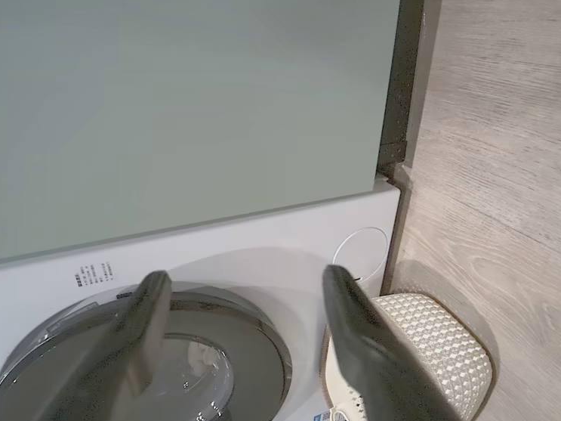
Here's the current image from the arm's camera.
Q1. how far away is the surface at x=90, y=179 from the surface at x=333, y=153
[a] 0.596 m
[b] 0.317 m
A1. [b] 0.317 m

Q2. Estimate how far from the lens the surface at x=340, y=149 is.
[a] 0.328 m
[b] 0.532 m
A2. [b] 0.532 m

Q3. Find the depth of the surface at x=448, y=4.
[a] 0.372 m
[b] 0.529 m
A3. [b] 0.529 m

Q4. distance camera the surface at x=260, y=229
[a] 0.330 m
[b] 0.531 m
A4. [b] 0.531 m

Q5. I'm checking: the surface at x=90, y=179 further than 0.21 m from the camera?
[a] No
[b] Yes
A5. [b] Yes

